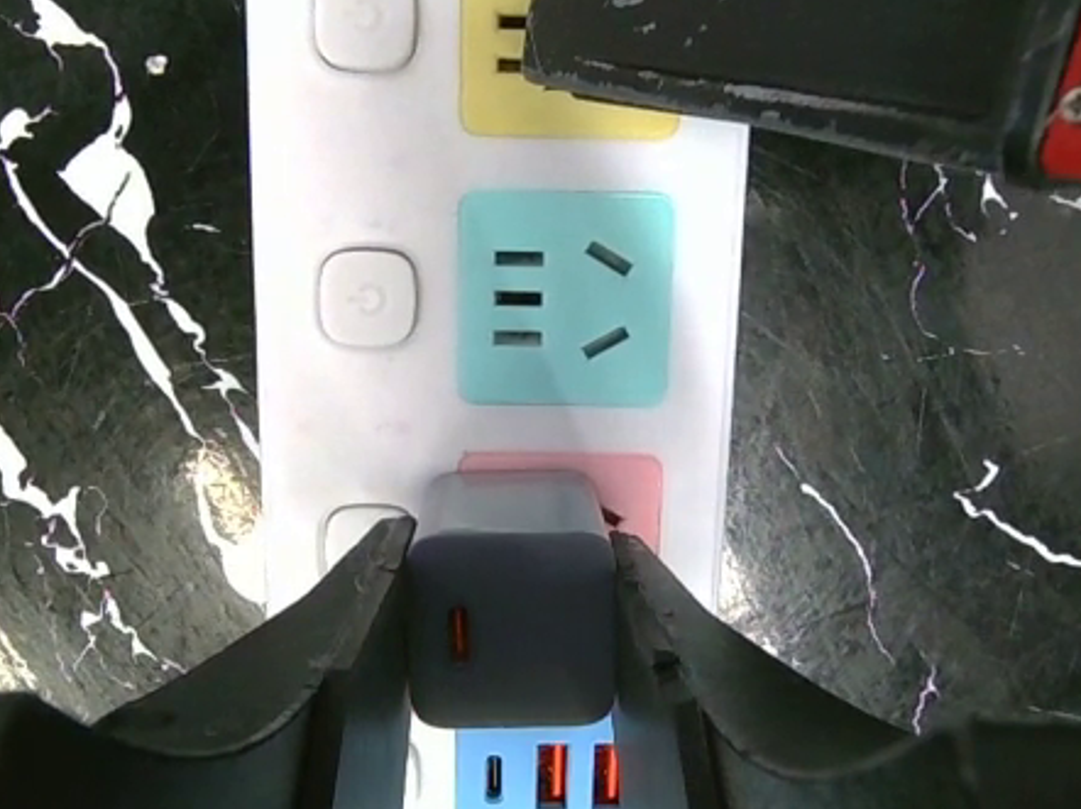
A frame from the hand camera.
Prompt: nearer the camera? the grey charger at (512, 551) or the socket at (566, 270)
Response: The grey charger is nearer.

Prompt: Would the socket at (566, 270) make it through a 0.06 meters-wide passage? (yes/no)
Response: Yes

